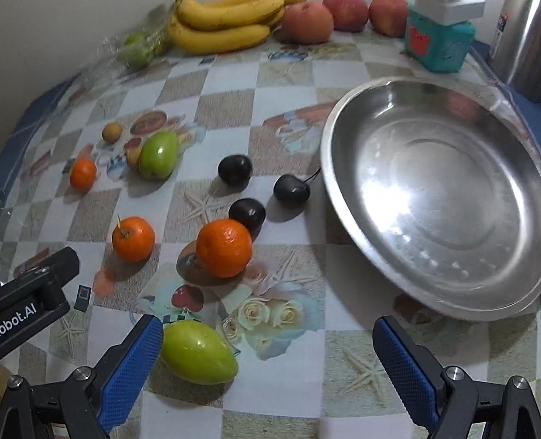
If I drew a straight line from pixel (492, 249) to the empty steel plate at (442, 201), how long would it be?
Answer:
6.3cm
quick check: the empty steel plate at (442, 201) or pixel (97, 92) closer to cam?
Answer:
the empty steel plate at (442, 201)
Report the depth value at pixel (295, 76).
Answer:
28.1cm
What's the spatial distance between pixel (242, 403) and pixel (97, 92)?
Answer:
50.8cm
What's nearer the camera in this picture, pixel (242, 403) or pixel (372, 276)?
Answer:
pixel (242, 403)
